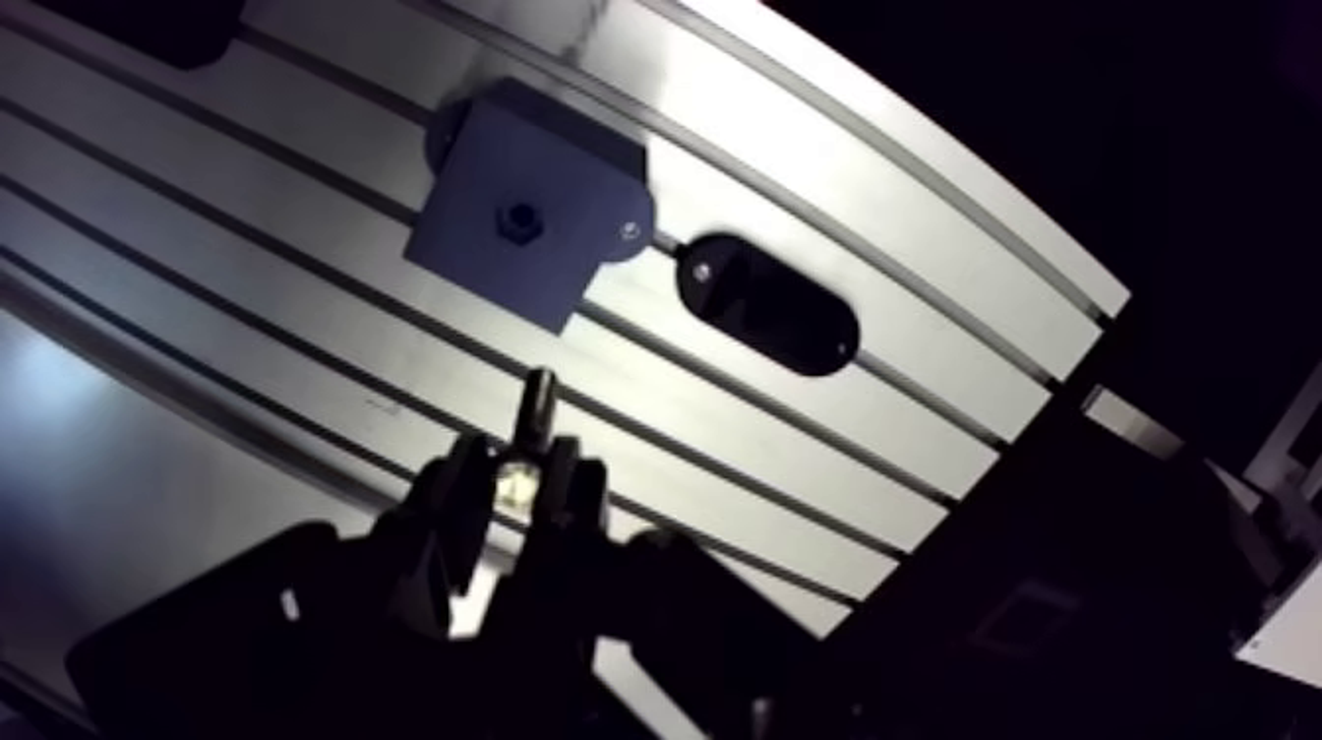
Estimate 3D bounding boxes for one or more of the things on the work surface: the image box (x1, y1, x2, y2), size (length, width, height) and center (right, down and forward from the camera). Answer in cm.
1. black plastic part: [677, 234, 860, 376]; [9.9, 4.3, 1.8]; [5.3, -3.3, 37.2] cm

